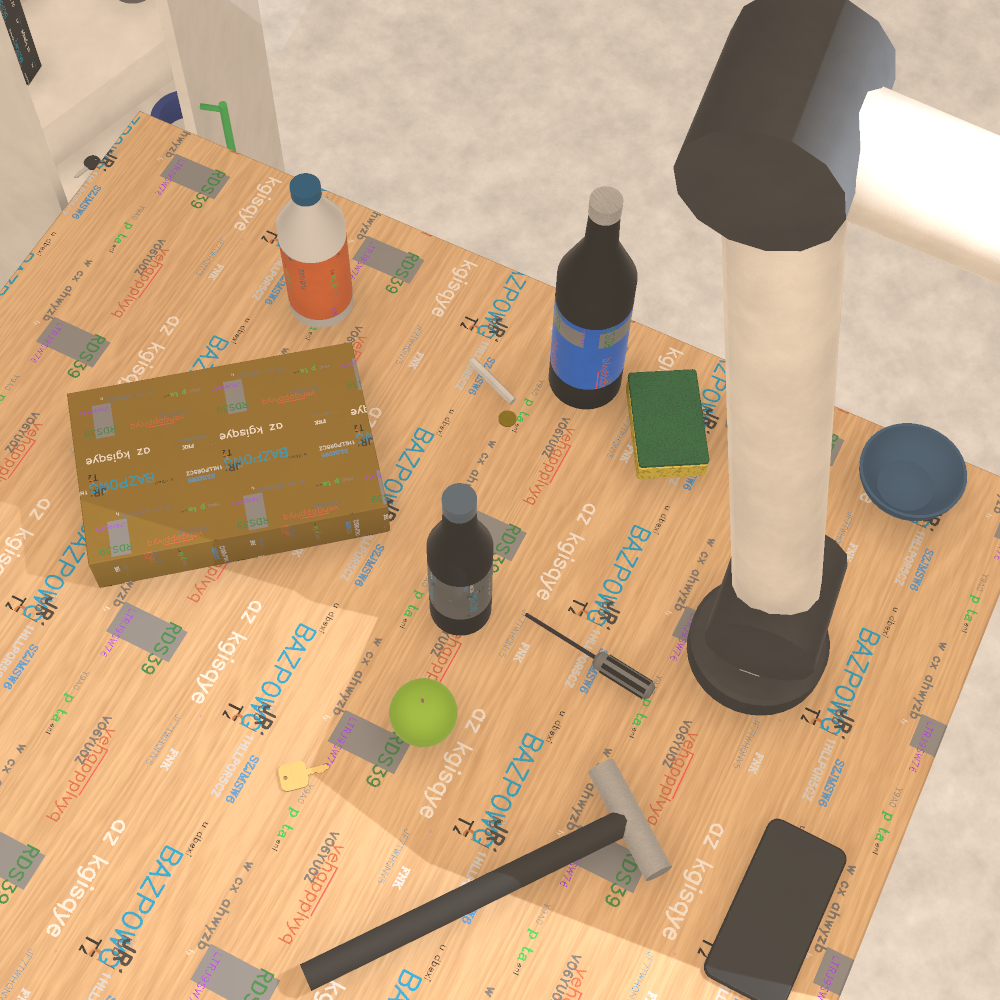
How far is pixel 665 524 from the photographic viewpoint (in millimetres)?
1645

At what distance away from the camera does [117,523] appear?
1.57 metres

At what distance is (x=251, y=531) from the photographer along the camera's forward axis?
1.57m

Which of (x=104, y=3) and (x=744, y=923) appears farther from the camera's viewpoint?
(x=104, y=3)

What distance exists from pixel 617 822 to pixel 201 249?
76.7 cm

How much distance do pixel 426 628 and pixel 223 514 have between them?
0.730 feet

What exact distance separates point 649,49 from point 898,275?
64.7 centimetres

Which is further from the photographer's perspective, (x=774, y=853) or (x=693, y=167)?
(x=774, y=853)

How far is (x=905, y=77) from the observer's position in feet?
10.02

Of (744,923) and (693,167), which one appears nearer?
(693,167)

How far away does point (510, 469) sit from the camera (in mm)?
1670

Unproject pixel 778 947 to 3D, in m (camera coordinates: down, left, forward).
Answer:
(0.392, -0.244, 1.451)

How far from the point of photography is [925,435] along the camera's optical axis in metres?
1.66

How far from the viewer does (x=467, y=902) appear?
144.8 centimetres

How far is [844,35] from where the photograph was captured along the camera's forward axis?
0.92 metres

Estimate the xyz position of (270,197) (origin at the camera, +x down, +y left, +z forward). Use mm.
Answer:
(-332, 252, 1819)

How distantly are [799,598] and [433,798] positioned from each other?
0.39m

